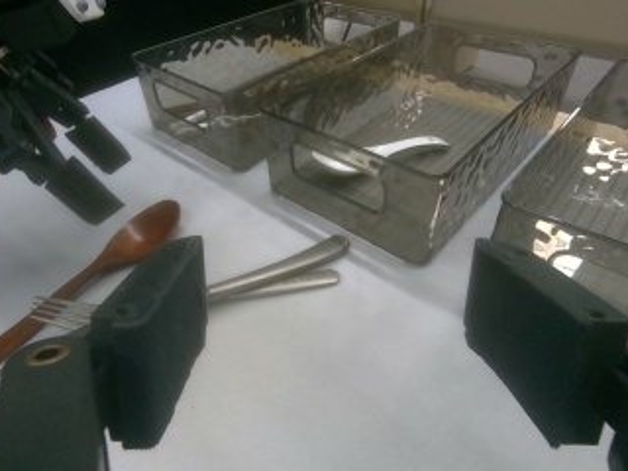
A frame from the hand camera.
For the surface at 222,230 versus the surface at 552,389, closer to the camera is the surface at 552,389.
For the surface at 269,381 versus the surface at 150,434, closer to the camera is the surface at 150,434.
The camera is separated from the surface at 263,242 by 13 inches.
